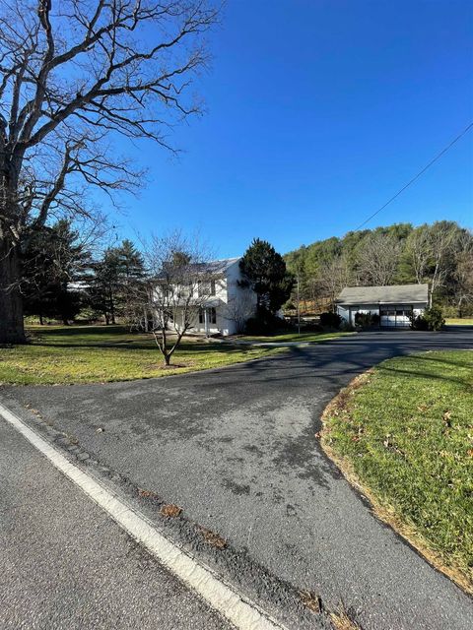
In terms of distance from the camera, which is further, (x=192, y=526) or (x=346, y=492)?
(x=346, y=492)

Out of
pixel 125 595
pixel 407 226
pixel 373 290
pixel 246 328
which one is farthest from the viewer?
pixel 407 226

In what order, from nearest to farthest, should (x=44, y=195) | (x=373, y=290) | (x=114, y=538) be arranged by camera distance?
(x=114, y=538)
(x=44, y=195)
(x=373, y=290)

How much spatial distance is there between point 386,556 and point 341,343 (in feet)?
50.9

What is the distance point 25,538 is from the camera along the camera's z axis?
222 cm

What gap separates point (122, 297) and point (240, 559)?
48.4 ft

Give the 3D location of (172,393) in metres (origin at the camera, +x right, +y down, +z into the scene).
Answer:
(-1.30, 1.60, 6.32)

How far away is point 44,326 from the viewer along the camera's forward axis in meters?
33.6

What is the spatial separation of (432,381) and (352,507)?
17.7 feet

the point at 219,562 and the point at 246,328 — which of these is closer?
the point at 219,562

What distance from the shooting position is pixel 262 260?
26.6m

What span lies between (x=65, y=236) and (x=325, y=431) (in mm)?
17572

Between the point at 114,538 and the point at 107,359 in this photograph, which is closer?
the point at 114,538

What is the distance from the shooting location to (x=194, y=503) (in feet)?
8.66

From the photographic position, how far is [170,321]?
41.2 ft

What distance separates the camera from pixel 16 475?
3.10m

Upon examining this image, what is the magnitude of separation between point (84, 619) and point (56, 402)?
493 cm

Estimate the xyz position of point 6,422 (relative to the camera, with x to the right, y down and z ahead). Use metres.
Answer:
(-3.48, 1.63, 4.68)

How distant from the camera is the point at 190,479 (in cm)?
302

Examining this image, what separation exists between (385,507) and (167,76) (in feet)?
55.4

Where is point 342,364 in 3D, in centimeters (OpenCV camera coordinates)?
(327, 153, 955)

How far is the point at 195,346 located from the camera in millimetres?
16734

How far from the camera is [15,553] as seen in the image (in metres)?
2.08
